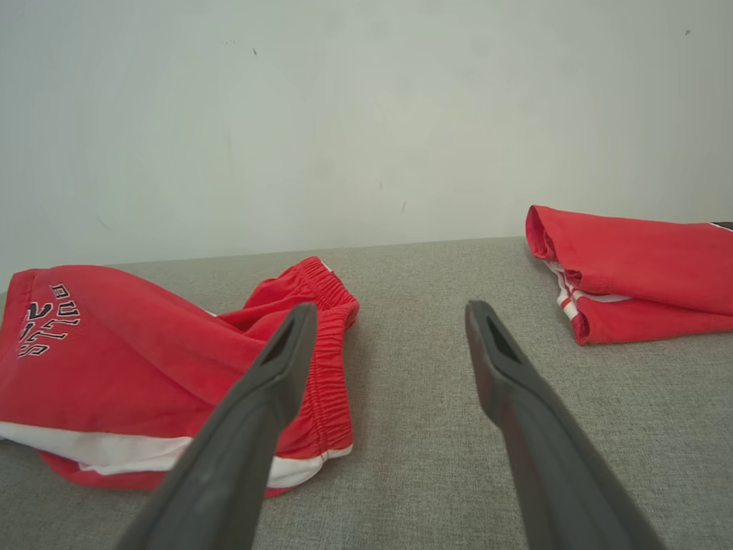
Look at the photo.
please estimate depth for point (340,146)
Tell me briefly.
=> The camera is 55.0 cm from point (340,146).
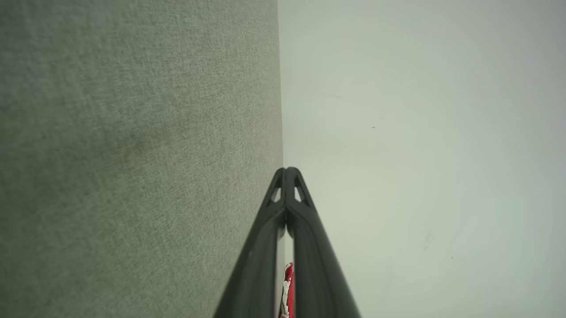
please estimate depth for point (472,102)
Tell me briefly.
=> The camera is 37.1 cm from point (472,102).
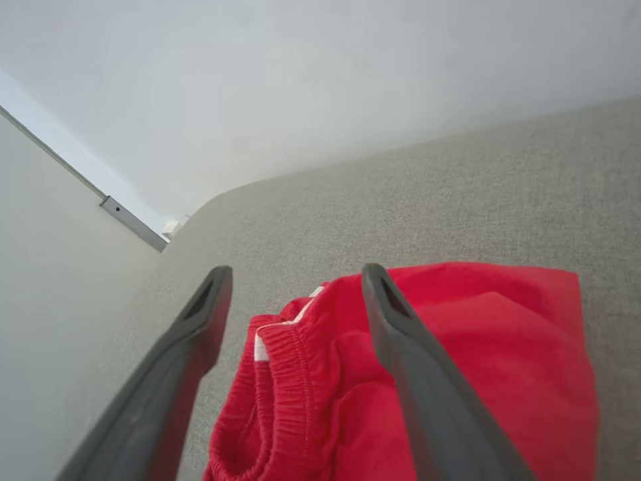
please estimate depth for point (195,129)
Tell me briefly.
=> The camera is 57.8 cm from point (195,129).
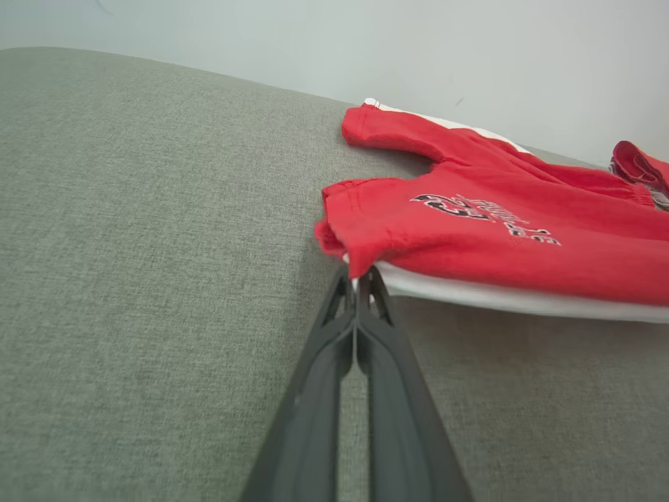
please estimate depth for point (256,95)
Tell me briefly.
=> The camera is 32.9 cm from point (256,95).
